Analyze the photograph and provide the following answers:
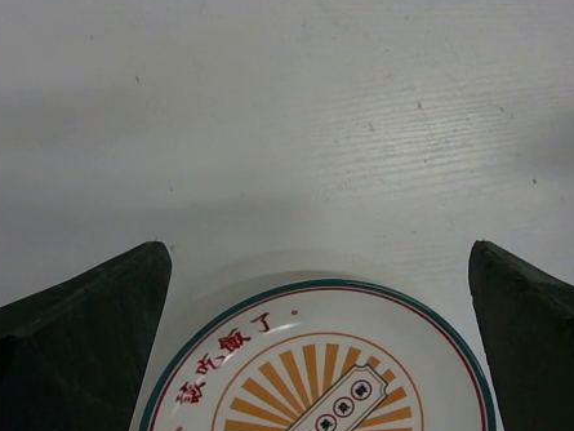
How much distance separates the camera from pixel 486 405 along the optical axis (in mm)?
283

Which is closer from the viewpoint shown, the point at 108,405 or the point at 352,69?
the point at 108,405

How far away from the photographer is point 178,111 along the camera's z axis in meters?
0.271

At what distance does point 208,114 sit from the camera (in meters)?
0.272

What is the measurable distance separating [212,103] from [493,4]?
168 mm

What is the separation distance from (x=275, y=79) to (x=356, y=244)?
0.333 ft

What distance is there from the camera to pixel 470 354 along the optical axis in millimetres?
278

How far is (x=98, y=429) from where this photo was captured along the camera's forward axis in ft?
0.366

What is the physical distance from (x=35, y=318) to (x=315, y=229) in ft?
0.650

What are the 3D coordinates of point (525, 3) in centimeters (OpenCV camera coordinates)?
(13.7, -12.2, 27.3)

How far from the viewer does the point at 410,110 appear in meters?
0.277

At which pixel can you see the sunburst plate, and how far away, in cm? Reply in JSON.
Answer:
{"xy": [319, 403], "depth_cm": 29.1}

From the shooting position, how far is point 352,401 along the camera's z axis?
11.51 inches

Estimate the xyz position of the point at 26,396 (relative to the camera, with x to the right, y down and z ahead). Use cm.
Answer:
(-4.2, 2.9, 8.7)

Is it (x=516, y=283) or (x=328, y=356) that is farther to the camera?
(x=328, y=356)

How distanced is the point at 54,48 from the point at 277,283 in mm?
168

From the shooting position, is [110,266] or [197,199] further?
[197,199]

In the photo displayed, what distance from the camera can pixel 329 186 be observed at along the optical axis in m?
0.280
